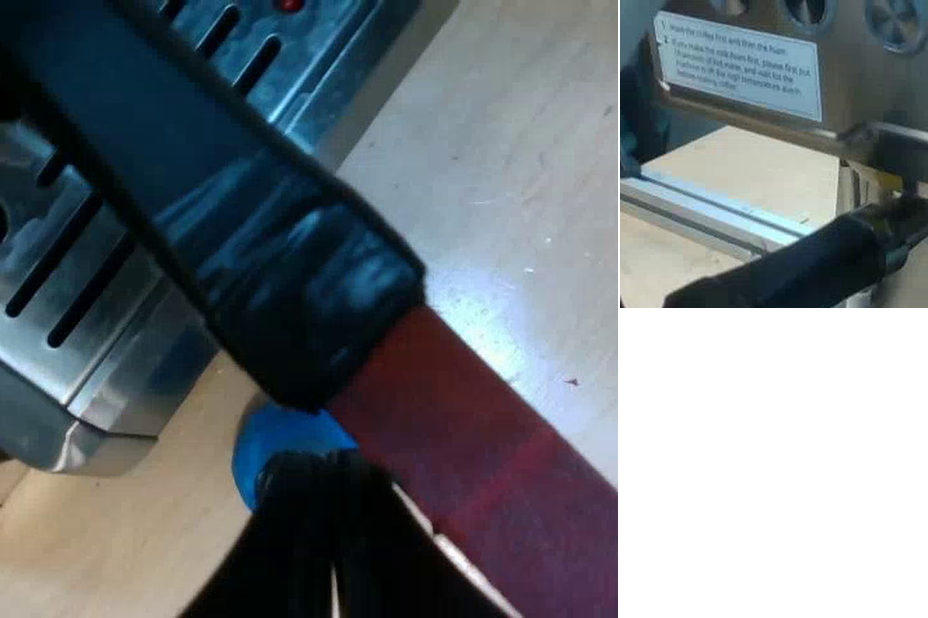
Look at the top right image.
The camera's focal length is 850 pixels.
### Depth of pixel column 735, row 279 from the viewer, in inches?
About 10.0 in

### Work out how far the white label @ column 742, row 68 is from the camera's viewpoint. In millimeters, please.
About 279 mm

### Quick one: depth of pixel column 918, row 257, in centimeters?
About 40.3 cm

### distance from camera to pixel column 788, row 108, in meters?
About 0.273 m

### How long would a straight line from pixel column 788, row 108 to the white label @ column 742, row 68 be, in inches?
About 0.8 in

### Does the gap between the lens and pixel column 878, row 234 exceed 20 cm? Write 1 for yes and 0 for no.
1

